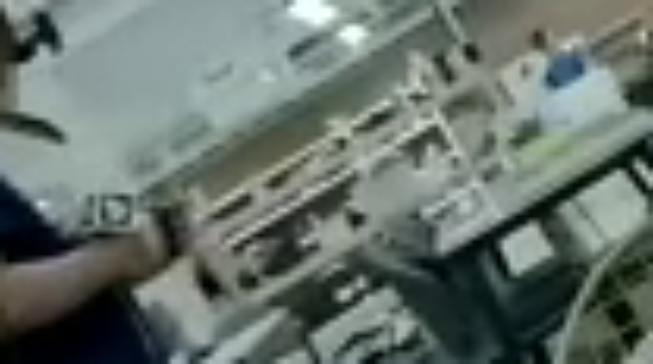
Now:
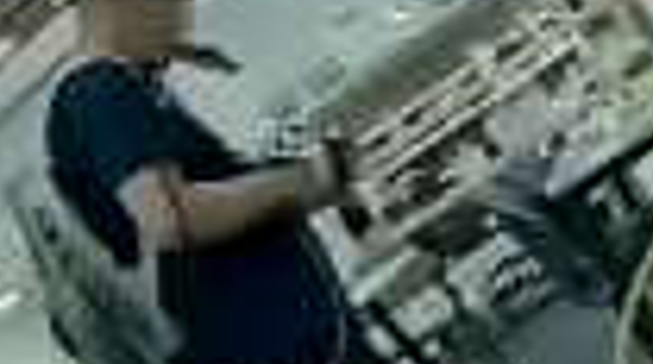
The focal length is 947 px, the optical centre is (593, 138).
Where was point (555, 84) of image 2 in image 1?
[419, 158]
